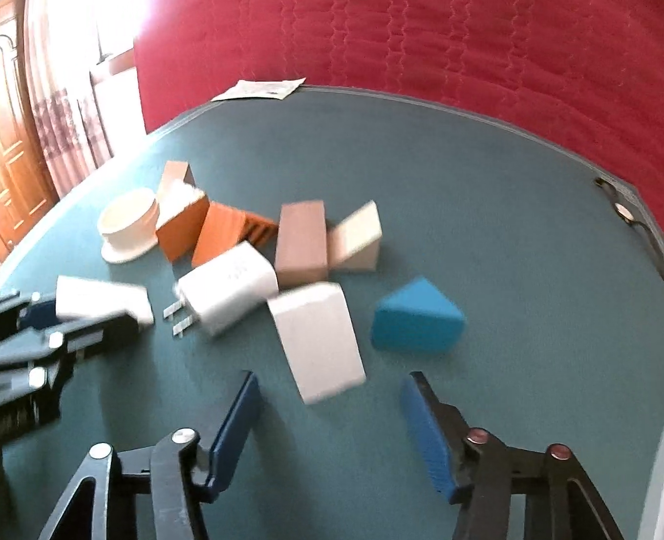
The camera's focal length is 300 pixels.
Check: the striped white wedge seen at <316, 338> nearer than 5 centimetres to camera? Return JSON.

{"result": false}

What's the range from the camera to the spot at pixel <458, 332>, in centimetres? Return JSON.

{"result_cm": 11.0}

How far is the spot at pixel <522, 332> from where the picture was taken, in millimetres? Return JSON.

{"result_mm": 127}

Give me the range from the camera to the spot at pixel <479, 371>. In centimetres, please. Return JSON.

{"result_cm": 11.4}

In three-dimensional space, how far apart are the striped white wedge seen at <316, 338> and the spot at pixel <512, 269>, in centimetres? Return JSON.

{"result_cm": 12.5}

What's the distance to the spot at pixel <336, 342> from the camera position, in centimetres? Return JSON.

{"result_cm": 11.3}

